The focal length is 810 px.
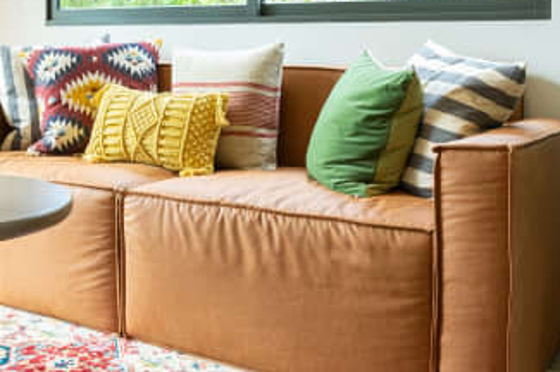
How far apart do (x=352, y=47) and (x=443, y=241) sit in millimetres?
1162

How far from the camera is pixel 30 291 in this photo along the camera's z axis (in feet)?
8.26

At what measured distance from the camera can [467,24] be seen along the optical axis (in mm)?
2671

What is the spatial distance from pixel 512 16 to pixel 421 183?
0.75 metres

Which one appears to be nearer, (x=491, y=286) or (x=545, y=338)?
(x=491, y=286)

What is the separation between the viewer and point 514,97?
230 cm

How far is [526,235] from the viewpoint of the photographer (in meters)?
1.89

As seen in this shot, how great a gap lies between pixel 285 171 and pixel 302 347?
68 cm

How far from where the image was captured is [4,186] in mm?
1920

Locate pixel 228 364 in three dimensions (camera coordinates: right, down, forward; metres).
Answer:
(-0.14, 0.47, 2.23)

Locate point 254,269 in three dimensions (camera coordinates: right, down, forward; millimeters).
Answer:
(-71, 211, 2111)

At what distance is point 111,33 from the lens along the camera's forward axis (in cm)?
328

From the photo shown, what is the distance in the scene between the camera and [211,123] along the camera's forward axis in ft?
8.49

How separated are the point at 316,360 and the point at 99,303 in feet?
2.29

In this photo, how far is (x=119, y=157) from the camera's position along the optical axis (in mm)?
2619

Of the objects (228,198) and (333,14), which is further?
(333,14)

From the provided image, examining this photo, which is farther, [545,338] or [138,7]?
[138,7]

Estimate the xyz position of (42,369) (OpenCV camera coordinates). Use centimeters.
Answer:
(-63, 48, 213)

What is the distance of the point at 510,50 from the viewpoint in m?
2.62

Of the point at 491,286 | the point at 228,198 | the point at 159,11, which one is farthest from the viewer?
the point at 159,11

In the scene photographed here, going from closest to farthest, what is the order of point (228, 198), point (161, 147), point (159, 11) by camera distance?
point (228, 198)
point (161, 147)
point (159, 11)

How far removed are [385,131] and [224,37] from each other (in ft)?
3.66

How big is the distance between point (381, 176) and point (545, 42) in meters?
0.78
